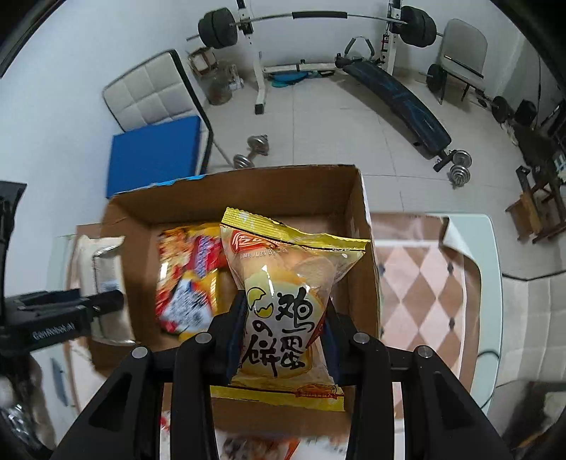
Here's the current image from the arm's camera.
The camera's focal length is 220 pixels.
The depth of the spot at pixel (235,235) is 11.6cm.
Of the spot at pixel (412,163) and the spot at pixel (230,176), nearest the camera position is the spot at pixel (230,176).
The depth of the spot at pixel (240,79) is 148.5cm.
Depth comparison of the spot at pixel (391,165) and the spot at pixel (251,64): the farther is the spot at pixel (251,64).
